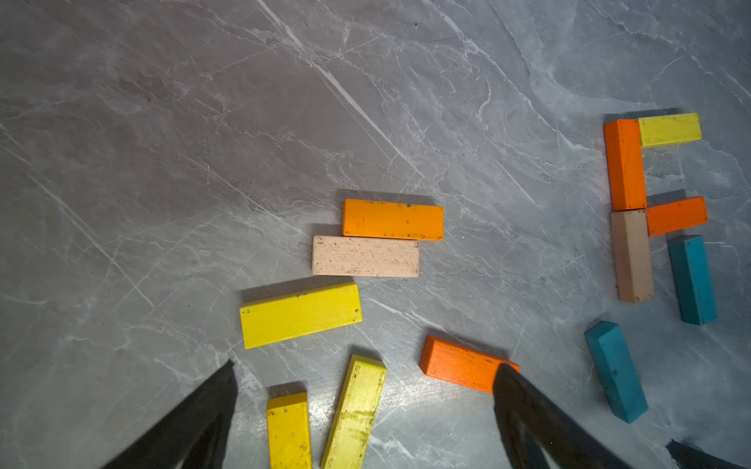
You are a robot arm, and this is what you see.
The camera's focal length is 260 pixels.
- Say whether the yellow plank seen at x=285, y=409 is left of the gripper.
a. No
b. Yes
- b
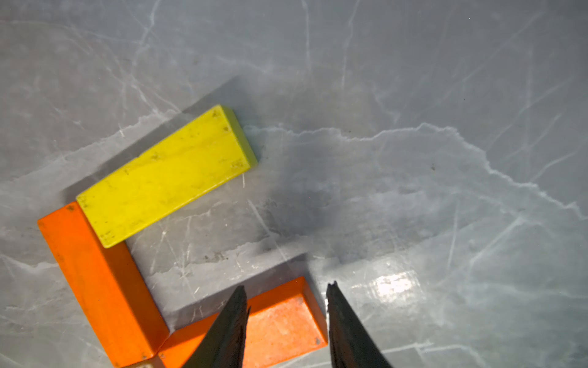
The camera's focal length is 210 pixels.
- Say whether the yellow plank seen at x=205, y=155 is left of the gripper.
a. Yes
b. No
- a
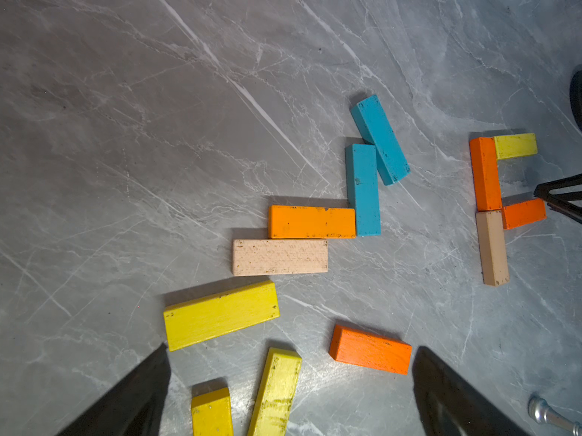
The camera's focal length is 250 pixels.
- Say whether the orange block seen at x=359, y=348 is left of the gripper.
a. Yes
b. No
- b
